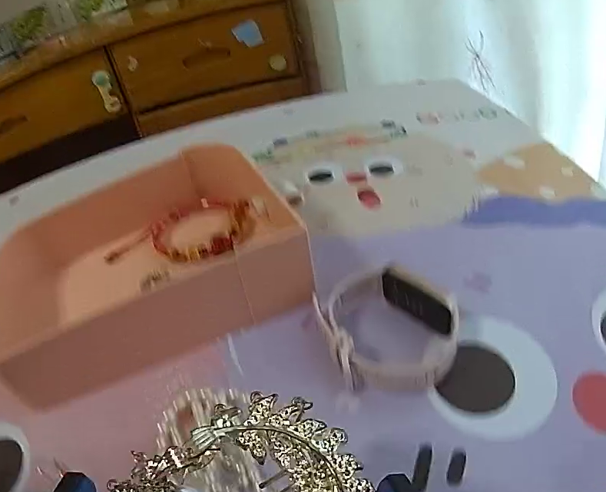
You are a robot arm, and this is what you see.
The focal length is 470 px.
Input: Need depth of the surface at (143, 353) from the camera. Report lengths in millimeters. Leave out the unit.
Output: 220
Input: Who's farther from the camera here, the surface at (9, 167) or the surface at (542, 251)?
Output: surface at (9, 167)
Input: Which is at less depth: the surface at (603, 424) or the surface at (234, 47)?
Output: surface at (603, 424)
